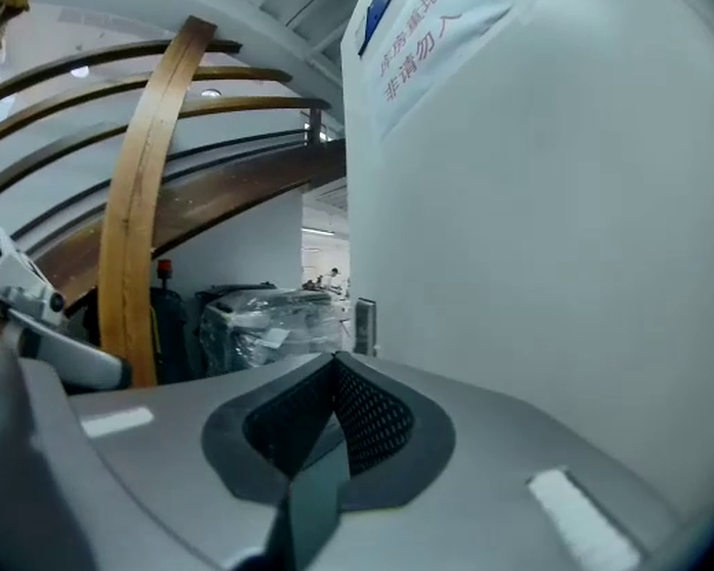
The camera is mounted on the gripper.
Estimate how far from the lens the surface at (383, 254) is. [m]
Roughly 0.341 m.

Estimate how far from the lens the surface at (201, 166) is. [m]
Its depth is about 1.535 m.

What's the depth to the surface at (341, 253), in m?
Estimated at 4.333 m.

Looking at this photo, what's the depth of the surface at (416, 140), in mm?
237 mm from the camera.

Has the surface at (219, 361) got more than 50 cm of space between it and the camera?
yes

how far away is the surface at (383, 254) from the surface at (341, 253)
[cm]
Just about 405.8 cm.

